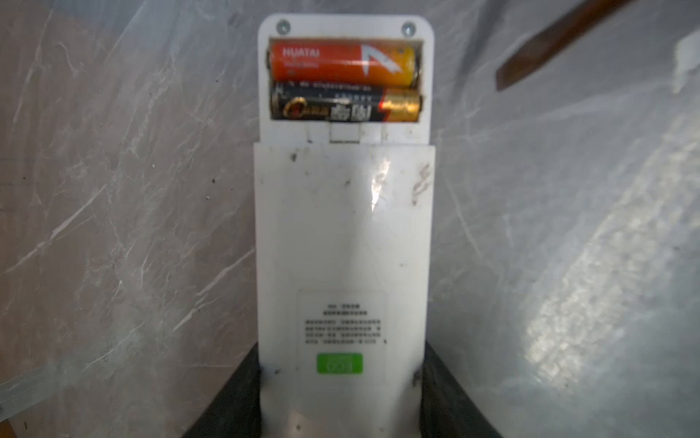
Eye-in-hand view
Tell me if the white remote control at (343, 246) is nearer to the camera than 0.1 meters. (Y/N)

Y.

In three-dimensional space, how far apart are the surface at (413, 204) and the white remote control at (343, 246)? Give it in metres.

0.024 meters.

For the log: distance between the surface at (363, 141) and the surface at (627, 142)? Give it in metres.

0.071 meters.

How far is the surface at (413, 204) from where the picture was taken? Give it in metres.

0.073 meters.

